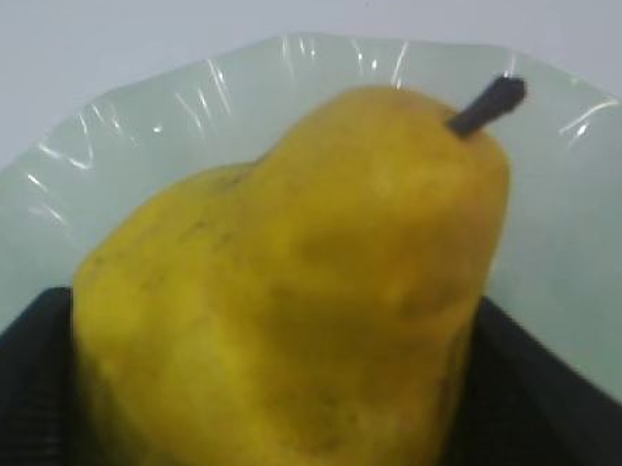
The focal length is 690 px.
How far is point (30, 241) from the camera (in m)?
0.204
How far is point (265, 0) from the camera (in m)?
0.372
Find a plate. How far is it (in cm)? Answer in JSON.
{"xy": [598, 266], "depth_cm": 19.5}
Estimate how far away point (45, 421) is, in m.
0.087
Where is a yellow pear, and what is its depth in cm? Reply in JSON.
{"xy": [273, 316], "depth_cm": 8.5}
